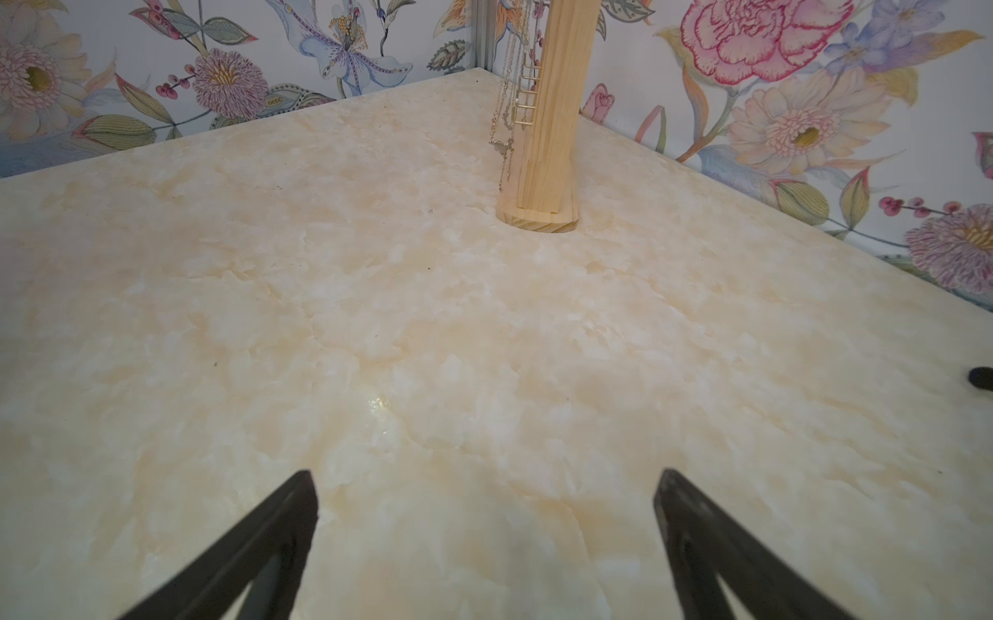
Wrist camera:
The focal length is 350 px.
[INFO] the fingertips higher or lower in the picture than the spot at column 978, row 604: Higher.
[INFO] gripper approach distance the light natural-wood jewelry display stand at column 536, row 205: 0.303 metres.
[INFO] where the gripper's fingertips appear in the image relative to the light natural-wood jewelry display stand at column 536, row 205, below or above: Below.
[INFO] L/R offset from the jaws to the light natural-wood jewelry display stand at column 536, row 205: Right by 0.050 metres.
